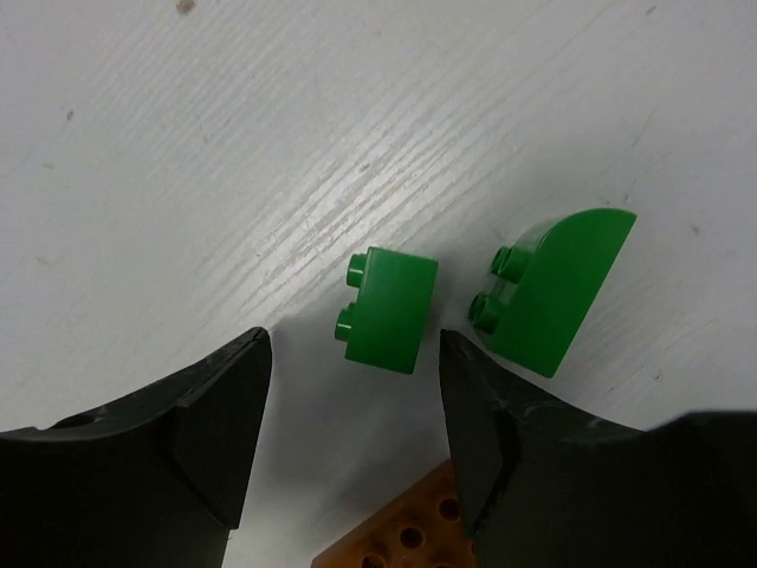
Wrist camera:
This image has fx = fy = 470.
Quick one, camera's view: which side of the green lego at x=550, y=275 is farther from the gripper, left or right? Format: JSON
Answer: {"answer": "right"}
If the picture were mirrored top-to-bottom, would the orange lego at x=416, y=531 then sit nearer the top edge than the green lego at x=550, y=275? Format: JSON
Answer: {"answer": "yes"}
Pushing the green lego at x=550, y=275 over toward the orange lego at x=416, y=531: right or left, camera view? Format: JSON
Answer: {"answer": "left"}
